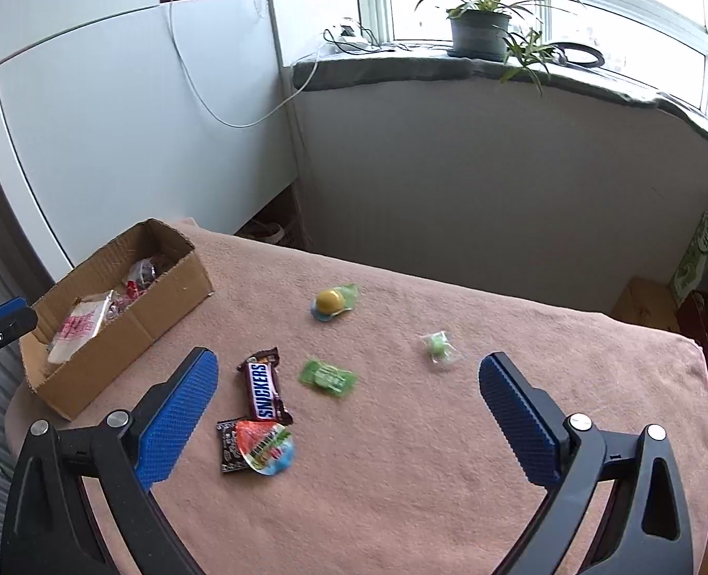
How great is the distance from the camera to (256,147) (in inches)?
26.39

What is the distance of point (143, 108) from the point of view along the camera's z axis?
0.38 m

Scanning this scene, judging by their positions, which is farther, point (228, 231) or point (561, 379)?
point (228, 231)

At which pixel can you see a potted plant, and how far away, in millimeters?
[480, 32], 465 millimeters

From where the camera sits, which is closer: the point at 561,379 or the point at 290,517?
the point at 290,517

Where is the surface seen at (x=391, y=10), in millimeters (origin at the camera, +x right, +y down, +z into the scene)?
(171, -1180, 985)

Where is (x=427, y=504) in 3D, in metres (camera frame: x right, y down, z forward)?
(0.052, 0.154, 0.184)

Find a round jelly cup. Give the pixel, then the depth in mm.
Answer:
(264, 445), 209 mm

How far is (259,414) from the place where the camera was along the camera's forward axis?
22.9 centimetres

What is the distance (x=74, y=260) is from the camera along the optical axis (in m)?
0.34

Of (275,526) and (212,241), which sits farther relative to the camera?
(212,241)

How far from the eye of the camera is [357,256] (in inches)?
37.68

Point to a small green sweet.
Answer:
[438, 347]

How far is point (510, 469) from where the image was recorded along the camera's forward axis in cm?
19.2

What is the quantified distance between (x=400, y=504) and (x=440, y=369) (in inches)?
4.77

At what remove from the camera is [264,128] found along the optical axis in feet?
2.20

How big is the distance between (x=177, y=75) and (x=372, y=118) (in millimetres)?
431

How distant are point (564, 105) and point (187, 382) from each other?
70.2cm

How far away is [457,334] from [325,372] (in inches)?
4.92

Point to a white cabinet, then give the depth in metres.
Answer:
(136,116), 0.373 metres

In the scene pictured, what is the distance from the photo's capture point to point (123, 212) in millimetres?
413

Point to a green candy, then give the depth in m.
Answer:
(329, 376), 0.265 m

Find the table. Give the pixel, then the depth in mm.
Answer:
(422, 479), 199 mm
